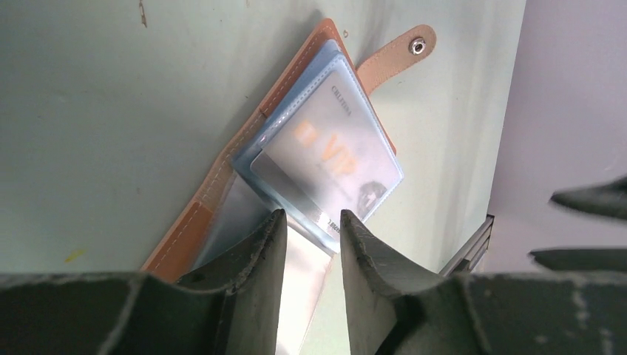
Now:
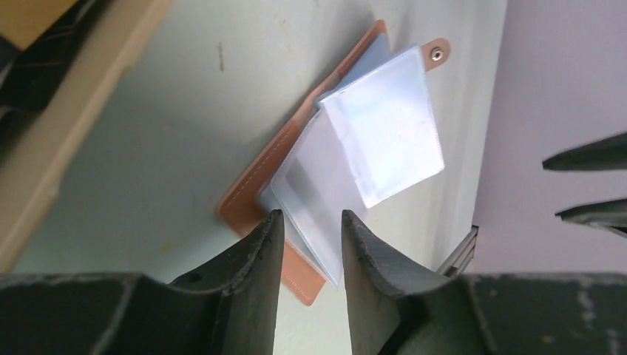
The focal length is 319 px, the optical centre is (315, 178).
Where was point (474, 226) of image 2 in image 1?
[489, 216]
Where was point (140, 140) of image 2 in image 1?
[15, 115]
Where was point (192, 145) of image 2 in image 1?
[105, 123]
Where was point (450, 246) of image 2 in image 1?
[462, 238]
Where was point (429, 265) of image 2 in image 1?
[438, 259]
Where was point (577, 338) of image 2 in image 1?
on the gripper
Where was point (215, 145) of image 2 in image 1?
[142, 123]
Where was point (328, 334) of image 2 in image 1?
[316, 341]
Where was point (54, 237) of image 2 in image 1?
out of view
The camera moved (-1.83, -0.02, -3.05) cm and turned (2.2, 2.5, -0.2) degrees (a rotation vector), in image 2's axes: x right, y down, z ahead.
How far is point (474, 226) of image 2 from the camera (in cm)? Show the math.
Same point in image 1: (489, 216)
Lens distortion: small
Without the rotation = (489, 216) rotated by (-2.2, -2.5, 0.2) degrees = (472, 228)
Parallax in x = 472 - 474 = -2 px, too small to triangulate
Depth ≈ 72.3 cm
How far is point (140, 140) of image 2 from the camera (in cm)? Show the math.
Same point in image 1: (15, 115)
Lens distortion: small
Without the rotation = (15, 115) rotated by (-2.2, -2.5, 0.2) degrees = (-10, 124)
Parallax in x = -10 - 140 = -150 px
Pixels from centre = -10 - 315 = -325 px
Depth = (focal length * move right - pixels from centre * move ahead) / parallax = (319 * (-1.83) - (-325) * (-3.05)) / (-150) = (-583.77 - 991.25) / (-150) = -1575.02 / (-150) = 10.5 cm
